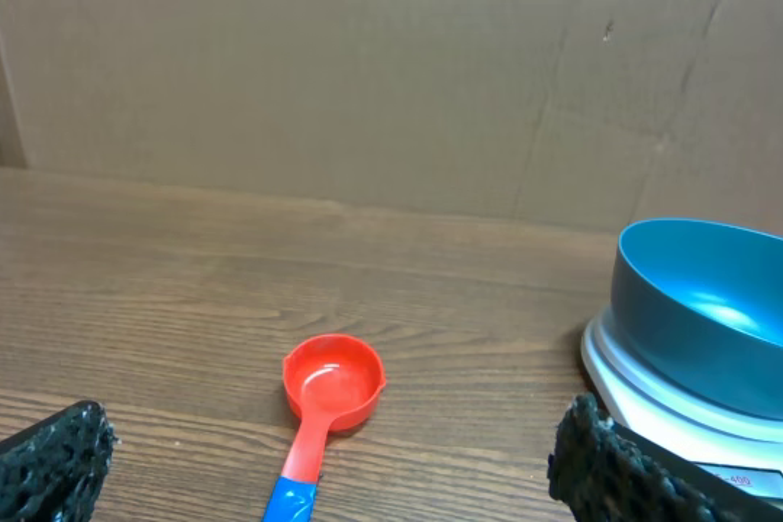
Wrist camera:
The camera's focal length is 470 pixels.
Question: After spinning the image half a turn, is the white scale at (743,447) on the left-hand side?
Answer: yes

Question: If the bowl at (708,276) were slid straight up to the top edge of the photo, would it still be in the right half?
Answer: yes

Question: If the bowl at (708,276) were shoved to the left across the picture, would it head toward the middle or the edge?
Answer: the middle

